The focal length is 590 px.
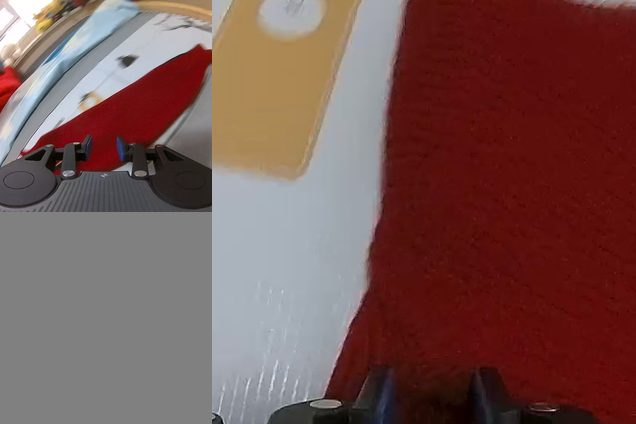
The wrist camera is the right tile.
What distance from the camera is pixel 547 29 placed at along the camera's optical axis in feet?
0.77

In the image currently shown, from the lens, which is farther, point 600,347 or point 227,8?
point 227,8

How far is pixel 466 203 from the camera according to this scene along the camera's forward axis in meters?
0.20

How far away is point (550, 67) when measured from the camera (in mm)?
227

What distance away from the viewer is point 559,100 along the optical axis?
221mm

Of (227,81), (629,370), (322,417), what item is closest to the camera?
(322,417)

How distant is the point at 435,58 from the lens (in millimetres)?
219

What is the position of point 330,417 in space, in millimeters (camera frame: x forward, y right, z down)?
(101, -17, 37)

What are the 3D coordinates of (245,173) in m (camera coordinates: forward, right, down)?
(0.223, -0.070, -0.016)

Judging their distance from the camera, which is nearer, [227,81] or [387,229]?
[387,229]

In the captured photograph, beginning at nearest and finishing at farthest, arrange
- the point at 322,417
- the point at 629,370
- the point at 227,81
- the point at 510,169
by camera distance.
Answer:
the point at 322,417 → the point at 629,370 → the point at 510,169 → the point at 227,81

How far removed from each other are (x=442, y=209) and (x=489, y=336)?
0.05m

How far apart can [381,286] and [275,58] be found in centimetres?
12.0

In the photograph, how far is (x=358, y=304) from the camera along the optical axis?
20.8 cm

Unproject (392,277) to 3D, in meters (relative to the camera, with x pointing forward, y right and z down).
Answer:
(0.190, -0.010, 0.021)

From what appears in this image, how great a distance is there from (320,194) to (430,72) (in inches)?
2.46

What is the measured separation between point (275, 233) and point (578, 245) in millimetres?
110

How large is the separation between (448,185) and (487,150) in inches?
0.81

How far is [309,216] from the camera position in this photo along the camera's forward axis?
0.22 meters

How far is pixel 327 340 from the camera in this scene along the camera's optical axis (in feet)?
0.66

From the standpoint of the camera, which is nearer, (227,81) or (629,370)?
(629,370)

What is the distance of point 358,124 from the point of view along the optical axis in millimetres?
239

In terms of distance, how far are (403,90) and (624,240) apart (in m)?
0.10
